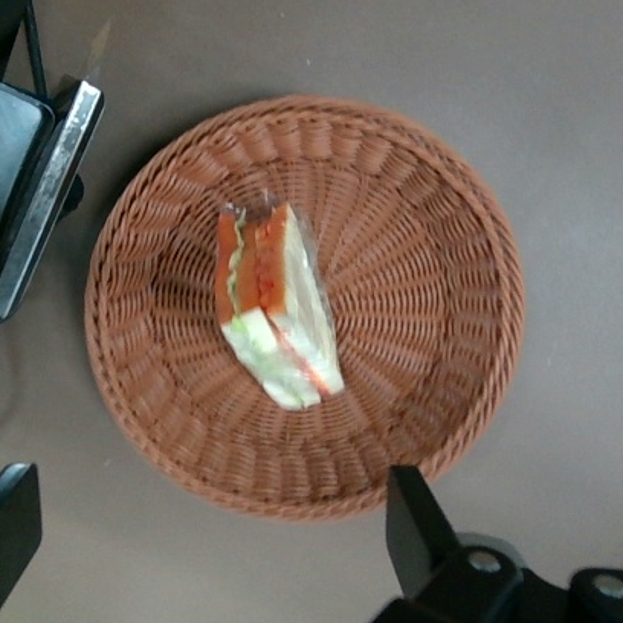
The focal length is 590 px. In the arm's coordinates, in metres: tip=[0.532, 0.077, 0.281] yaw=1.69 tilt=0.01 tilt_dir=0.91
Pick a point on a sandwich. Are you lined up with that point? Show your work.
Sandwich: pixel (274, 306)
Going straight down, the gripper lands at: (236, 329)
Offset right in the image ≈ 0.020 m
Offset up in the image ≈ 0.014 m
Image right, in the arm's axes = (cos(yaw), sin(yaw)) = (cos(1.69), sin(1.69)) = (-0.119, 0.993)
Image up, in the arm's axes = (-sin(yaw), cos(yaw)) = (-0.993, -0.119)
Move = offset right × image right + offset up × image up = 0.020 × (-0.119, 0.993) + 0.014 × (-0.993, -0.119) = (-0.016, 0.018) m
New position = tip + move = (0.532, 0.077) + (-0.016, 0.018) = (0.516, 0.095) m
Length of the move = √((-0.016)² + 0.018²) = 0.024 m
Lined up (within 0.02 m)? 0.024 ≥ 0.02, so no
